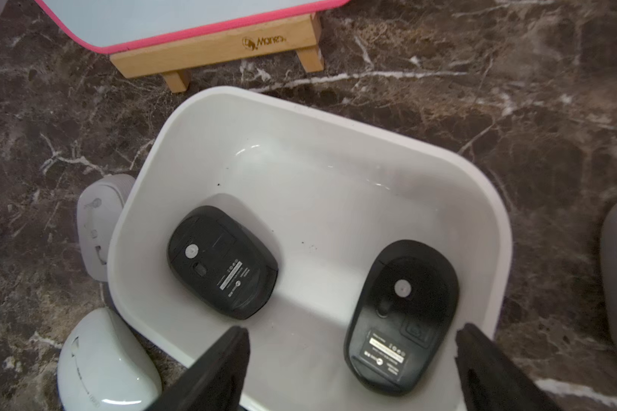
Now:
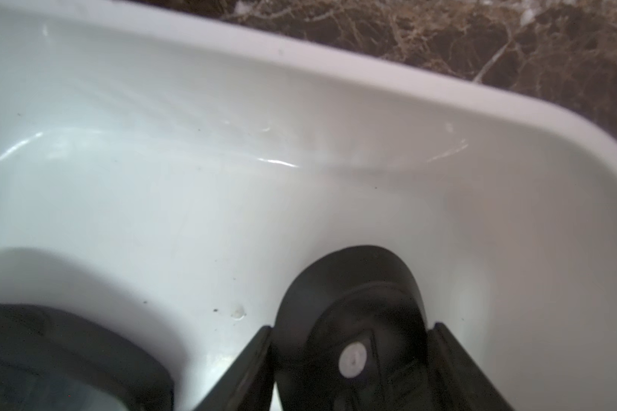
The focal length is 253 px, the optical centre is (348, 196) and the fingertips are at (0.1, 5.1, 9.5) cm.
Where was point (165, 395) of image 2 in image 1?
[275, 272]
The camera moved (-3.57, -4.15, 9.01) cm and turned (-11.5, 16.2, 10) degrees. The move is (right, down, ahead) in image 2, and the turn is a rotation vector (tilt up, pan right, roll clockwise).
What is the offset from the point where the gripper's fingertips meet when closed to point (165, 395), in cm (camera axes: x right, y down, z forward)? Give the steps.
Match in image 1: (275, 272)
Lens distortion: small
With the camera's turn undone = (275, 272) rotated by (11.5, -16.2, -10) degrees = (206, 244)
Parallax in y = 244 - 395 = -151 px
Pixels from centre = 244 - 196 = 48 px
Depth = (focal length × move down - pixels from centre × move ahead) / parallax = (253 × (-4.15) - 48 × 9.01) / (-151) = (-1049.95 - 432.48) / (-151) = -1482.43 / (-151) = 9.8 cm
Right of the camera ≈ -7.1 cm
Down from the camera ≈ 7.2 cm
Offset = (right, down, depth) - fingertips = (-7.1, 7.2, 9.8) - (0.1, 5.1, 9.5) = (-7.2, 2.1, 0.3) cm
Between the fingers? no
